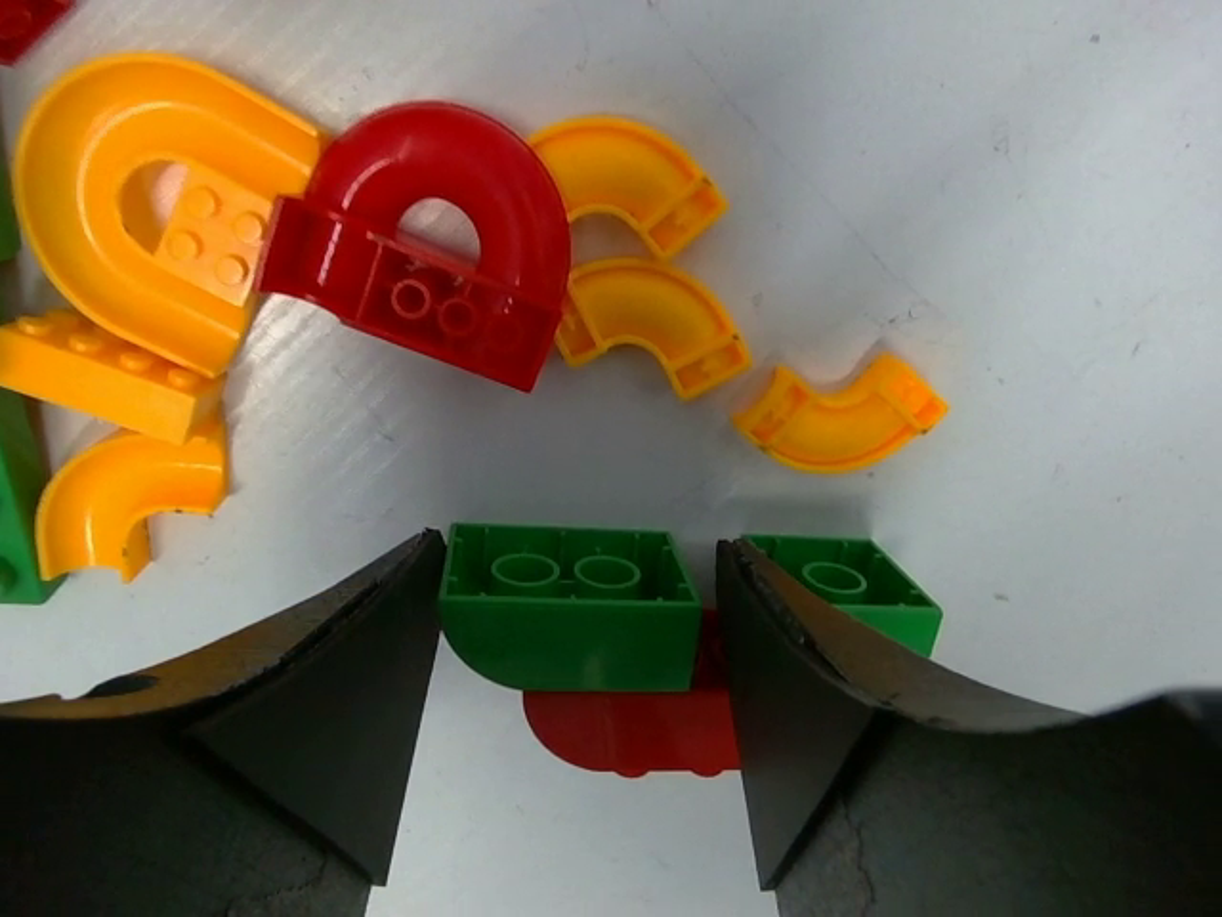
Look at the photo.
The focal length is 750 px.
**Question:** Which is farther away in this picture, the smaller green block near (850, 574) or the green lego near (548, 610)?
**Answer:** The smaller green block.

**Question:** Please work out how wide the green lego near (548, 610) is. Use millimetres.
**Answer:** Approximately 44 millimetres.

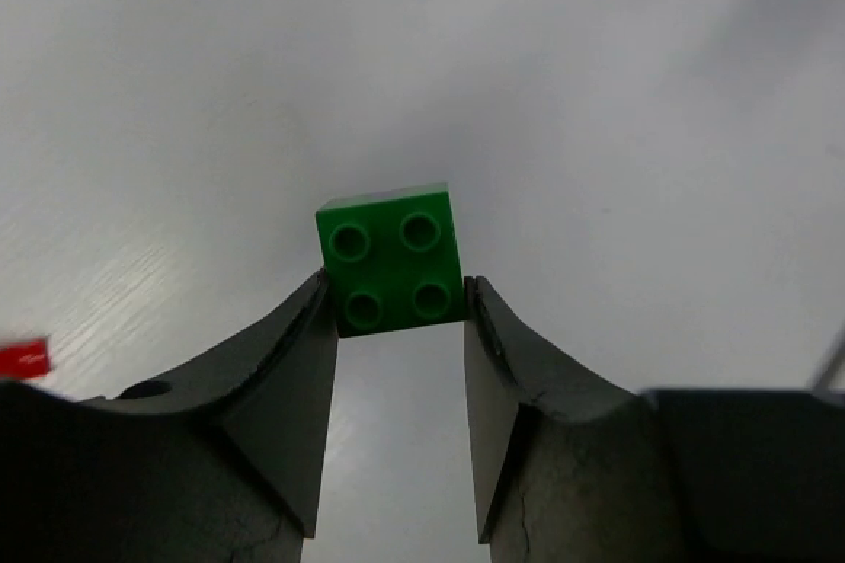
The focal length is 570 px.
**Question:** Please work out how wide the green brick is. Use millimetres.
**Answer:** Approximately 30 millimetres.

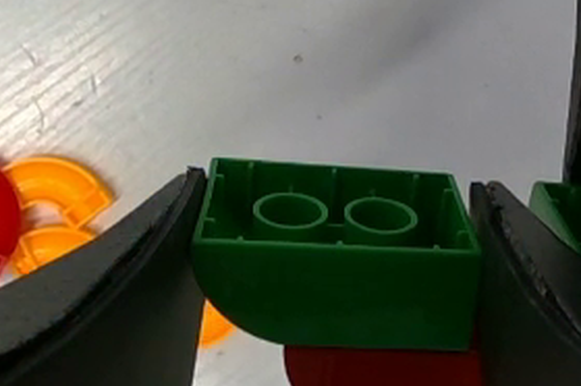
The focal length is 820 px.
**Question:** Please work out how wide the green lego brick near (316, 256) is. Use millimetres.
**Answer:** Approximately 46 millimetres.

